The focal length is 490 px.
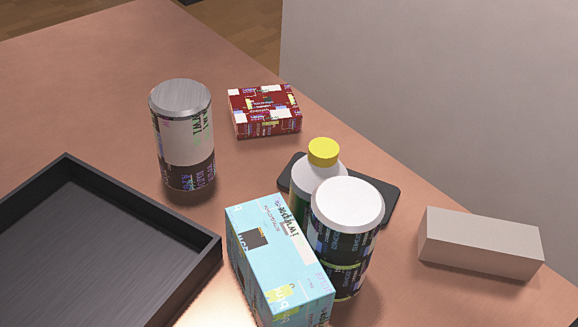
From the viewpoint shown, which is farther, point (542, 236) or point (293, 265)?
point (542, 236)

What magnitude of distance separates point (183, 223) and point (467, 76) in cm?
62.6

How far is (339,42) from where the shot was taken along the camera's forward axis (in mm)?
1110

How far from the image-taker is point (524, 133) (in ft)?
2.832

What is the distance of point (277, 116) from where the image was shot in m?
0.653

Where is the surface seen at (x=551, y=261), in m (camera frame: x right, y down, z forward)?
(0.506, 0.189, 0.944)

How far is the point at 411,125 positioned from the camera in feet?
3.471

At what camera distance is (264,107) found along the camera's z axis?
66.3 cm

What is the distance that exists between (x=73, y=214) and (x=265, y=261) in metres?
0.248

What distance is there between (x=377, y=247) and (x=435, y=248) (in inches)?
2.44

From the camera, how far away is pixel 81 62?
0.758 metres

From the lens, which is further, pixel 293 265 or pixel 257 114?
pixel 257 114

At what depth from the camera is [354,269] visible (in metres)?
0.452

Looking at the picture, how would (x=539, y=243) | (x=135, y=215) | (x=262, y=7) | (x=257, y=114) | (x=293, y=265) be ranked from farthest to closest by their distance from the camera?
(x=262, y=7)
(x=257, y=114)
(x=135, y=215)
(x=539, y=243)
(x=293, y=265)

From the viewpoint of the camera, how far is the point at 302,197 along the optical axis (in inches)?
19.26

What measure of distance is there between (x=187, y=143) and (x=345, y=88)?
27.50 inches

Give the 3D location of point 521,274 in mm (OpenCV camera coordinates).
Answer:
(246, 117, 518)
